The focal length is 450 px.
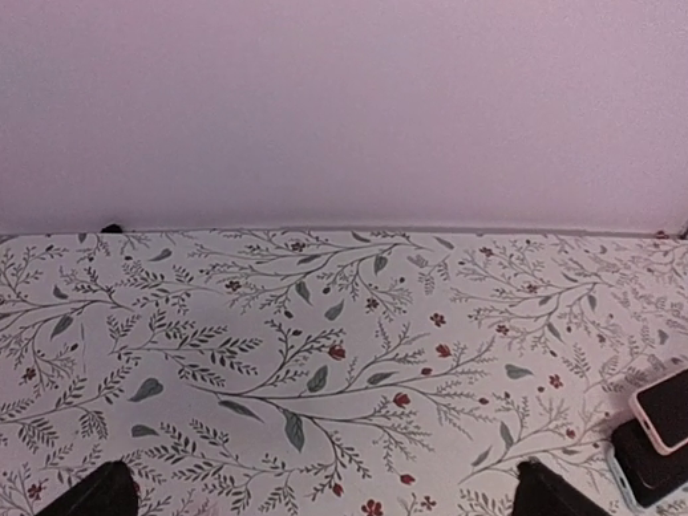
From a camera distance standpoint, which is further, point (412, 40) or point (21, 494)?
point (412, 40)

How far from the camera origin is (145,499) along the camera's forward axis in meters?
0.281

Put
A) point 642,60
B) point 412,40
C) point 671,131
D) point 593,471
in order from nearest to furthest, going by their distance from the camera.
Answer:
point 593,471, point 412,40, point 642,60, point 671,131

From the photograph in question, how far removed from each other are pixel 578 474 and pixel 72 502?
0.415 metres

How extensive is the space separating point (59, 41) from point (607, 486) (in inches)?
26.23

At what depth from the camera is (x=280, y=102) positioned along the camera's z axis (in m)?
0.440

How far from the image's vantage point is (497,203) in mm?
592

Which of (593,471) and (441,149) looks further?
(441,149)

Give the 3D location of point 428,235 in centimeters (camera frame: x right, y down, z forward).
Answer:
(10.6, -2.8, 56.3)

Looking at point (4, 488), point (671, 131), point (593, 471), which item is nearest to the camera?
point (4, 488)

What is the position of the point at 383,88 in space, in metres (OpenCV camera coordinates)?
(0.042, -0.177, 0.450)

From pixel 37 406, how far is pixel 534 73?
61.0cm

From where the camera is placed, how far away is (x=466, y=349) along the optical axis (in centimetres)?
43.7

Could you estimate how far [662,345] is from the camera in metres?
0.483

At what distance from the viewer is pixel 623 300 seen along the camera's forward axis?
1.754 ft

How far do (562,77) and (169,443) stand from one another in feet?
1.840

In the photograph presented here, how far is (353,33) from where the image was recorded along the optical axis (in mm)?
404

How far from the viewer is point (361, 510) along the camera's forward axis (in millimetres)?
307

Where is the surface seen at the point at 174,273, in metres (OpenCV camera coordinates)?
(-0.177, 0.016, 0.451)

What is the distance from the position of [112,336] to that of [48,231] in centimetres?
21.3

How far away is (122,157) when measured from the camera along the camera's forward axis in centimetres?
44.2

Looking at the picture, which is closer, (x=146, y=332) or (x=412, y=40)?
(x=146, y=332)

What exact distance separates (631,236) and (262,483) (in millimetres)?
679
